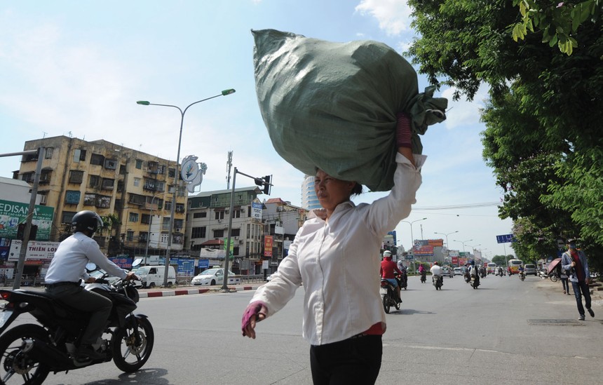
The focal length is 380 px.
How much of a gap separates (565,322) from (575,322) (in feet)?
0.56

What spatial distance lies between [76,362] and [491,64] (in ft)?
27.1

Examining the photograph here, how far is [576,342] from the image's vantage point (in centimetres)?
559

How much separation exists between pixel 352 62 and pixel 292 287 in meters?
1.12

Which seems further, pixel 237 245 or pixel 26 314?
pixel 237 245

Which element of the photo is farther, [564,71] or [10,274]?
[10,274]

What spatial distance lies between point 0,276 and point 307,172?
3079cm

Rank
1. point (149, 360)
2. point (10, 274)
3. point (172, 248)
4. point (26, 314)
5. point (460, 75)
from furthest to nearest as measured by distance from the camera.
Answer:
1. point (172, 248)
2. point (10, 274)
3. point (460, 75)
4. point (26, 314)
5. point (149, 360)

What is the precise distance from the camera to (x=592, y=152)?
6.35 metres

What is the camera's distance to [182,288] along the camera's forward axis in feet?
75.8

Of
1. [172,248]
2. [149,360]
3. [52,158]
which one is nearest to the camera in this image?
[149,360]

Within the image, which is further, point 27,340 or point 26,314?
point 26,314

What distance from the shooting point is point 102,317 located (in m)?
3.73

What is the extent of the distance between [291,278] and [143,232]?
49662 millimetres

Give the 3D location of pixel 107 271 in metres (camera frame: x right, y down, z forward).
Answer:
(-1.97, 0.81, 3.89)

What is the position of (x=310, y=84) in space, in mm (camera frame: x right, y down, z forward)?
(38, -469, 1659)

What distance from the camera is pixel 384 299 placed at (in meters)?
9.30

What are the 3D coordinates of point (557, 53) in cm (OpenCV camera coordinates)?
(448, -242, 666)

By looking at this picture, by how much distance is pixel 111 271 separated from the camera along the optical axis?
3908mm

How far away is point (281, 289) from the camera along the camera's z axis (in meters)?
1.92

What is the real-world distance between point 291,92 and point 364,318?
1.05 meters

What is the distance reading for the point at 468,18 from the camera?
8.66m

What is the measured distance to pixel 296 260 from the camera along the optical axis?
1.98 metres
